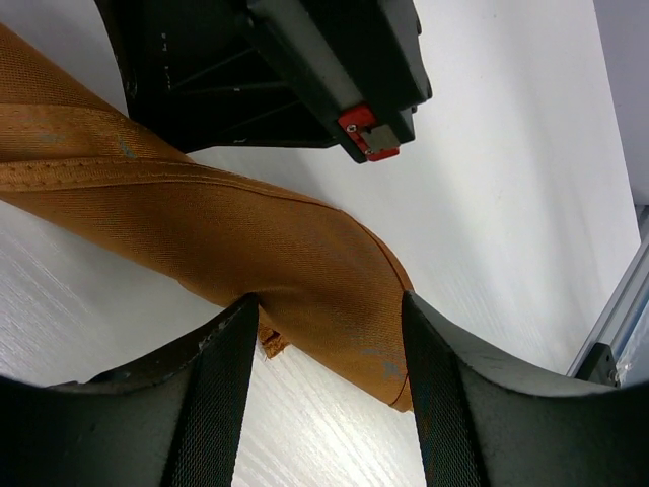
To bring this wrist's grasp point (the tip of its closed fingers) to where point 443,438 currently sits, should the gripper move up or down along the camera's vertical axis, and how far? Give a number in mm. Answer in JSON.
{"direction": "down", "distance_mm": 27}

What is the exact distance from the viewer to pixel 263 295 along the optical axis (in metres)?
0.147

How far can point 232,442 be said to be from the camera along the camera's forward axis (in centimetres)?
11.4

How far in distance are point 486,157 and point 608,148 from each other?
0.193m

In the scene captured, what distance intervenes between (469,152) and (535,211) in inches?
3.67

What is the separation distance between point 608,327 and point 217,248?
0.420 metres

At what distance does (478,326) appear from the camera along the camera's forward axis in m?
0.271

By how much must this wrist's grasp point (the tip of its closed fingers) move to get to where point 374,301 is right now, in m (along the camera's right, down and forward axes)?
(0.020, 0.004, 0.011)

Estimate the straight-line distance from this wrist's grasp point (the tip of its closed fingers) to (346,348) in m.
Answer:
0.027

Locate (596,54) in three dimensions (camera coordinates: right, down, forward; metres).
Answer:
(0.228, -0.164, 0.337)

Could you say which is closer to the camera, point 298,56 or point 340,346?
point 298,56

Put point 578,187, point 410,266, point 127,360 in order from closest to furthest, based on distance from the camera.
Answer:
point 127,360 < point 410,266 < point 578,187

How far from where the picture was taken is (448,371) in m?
0.088

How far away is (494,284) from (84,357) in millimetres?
246

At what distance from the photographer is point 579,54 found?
319mm

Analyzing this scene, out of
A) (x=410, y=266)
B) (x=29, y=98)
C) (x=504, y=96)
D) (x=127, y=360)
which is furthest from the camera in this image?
(x=504, y=96)

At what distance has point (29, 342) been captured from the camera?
0.128 meters

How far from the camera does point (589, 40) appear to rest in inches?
12.89

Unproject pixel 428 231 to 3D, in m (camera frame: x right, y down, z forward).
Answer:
(0.058, -0.008, 0.234)

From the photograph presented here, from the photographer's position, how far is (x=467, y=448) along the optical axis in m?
0.076

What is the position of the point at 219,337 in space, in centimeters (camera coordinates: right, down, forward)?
(-2.8, 2.4, 10.2)

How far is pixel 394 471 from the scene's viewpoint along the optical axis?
23.5 centimetres

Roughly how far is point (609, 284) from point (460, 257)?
24.5 cm

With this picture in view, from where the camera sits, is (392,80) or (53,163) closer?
(392,80)

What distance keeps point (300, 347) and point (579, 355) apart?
0.325 metres

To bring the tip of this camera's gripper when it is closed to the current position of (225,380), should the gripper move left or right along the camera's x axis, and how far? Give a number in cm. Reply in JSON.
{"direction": "left", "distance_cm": 2.6}

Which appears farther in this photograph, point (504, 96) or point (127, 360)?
point (504, 96)
